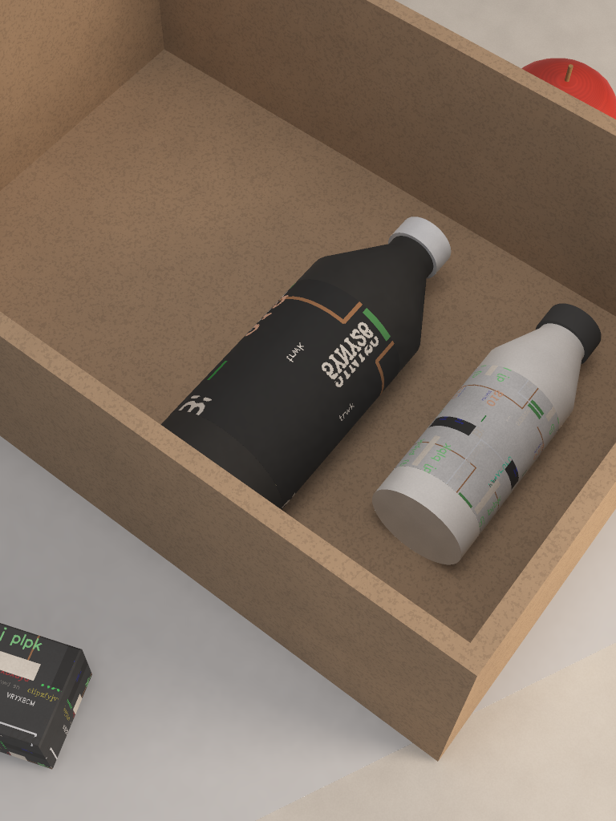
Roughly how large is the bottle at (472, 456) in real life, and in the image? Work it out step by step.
Actual size ≈ 14.6 cm
Endpoints: (403, 543), (587, 313)
Size in the image = √((587 − 403)² + (543 − 313)²) = 295 px
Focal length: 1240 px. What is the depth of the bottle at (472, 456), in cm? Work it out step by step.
Distance = focal length × actual size ÷ size in the image = 1240 × 14.6 ÷ 295 = 61.4 cm
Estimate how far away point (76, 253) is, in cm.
67.1
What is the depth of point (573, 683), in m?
0.562
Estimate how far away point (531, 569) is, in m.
0.459
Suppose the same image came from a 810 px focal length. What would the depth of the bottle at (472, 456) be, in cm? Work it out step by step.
Distance = focal length × actual size ÷ size in the image = 810 × 14.6 ÷ 295 = 40.1 cm
